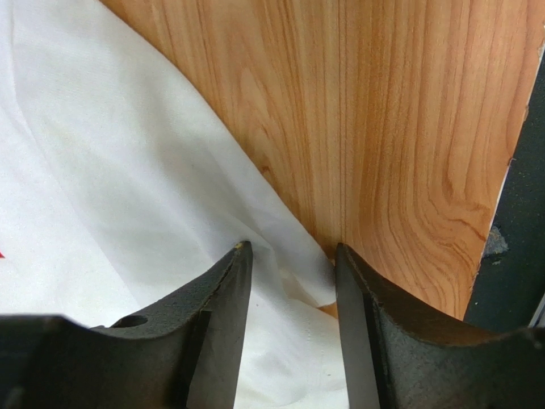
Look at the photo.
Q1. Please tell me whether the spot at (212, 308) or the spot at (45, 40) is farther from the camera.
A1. The spot at (45, 40).

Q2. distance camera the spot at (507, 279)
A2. 16.0 cm.

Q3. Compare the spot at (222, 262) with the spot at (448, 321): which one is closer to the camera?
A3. The spot at (448, 321).

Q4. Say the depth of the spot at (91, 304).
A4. 21.7 cm.

